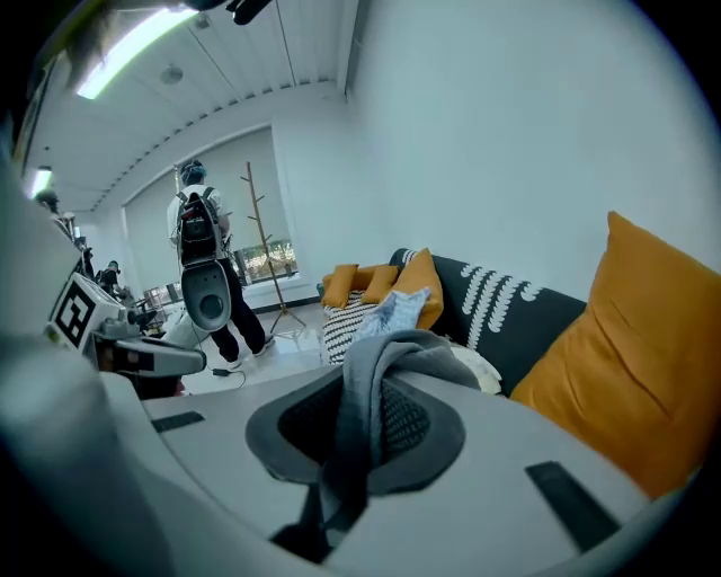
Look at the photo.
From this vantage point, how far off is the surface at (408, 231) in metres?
Measured from the camera, the surface at (408, 231) is 1.14 m away.
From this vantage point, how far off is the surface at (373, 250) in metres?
Measured from the camera, the surface at (373, 250) is 2.12 m away.
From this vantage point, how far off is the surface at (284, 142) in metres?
Measured from the camera, the surface at (284, 142) is 1.67 m away.
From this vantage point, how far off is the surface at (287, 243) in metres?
Measured from the camera, the surface at (287, 243) is 2.14 m away.
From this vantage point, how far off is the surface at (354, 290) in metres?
Measured from the camera, the surface at (354, 290) is 1.31 m away.
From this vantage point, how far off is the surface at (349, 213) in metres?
Measured from the camera, the surface at (349, 213) is 1.97 m away.
